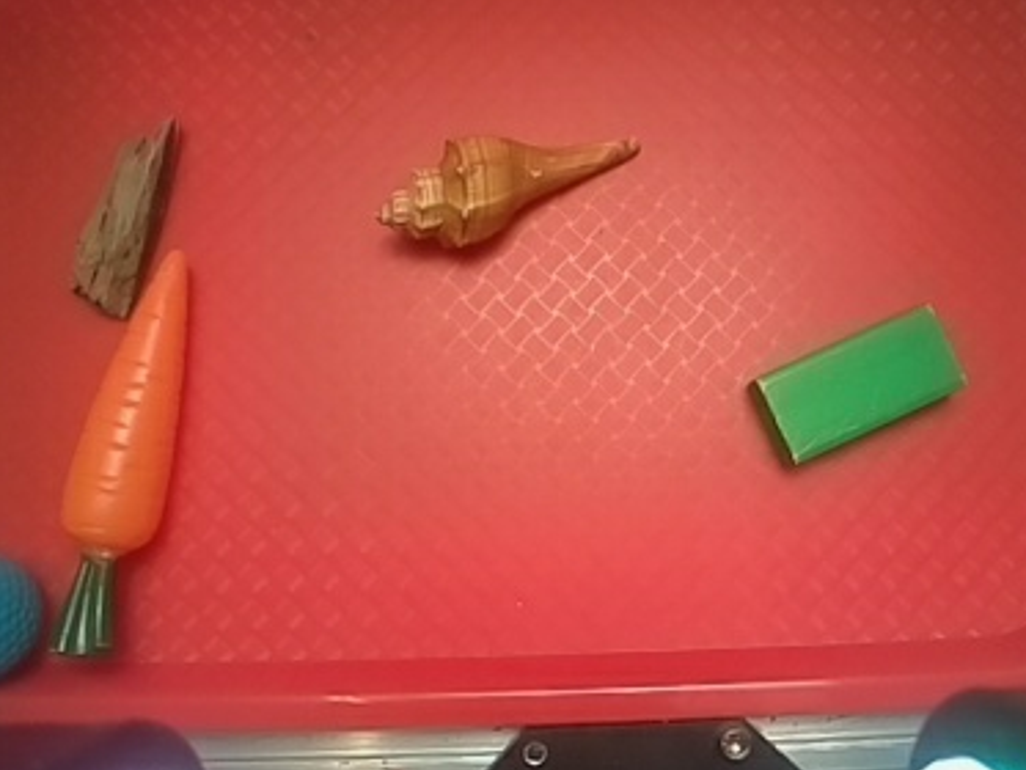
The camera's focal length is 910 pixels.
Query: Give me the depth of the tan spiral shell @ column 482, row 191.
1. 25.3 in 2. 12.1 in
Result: 2
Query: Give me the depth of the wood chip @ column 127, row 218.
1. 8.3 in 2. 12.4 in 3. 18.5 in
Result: 2
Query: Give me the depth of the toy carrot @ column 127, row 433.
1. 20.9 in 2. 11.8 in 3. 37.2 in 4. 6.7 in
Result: 2
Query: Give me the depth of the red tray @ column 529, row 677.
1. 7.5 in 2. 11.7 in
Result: 2
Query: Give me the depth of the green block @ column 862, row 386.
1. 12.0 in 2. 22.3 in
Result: 1
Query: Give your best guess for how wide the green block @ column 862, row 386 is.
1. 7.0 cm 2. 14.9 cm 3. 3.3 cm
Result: 3
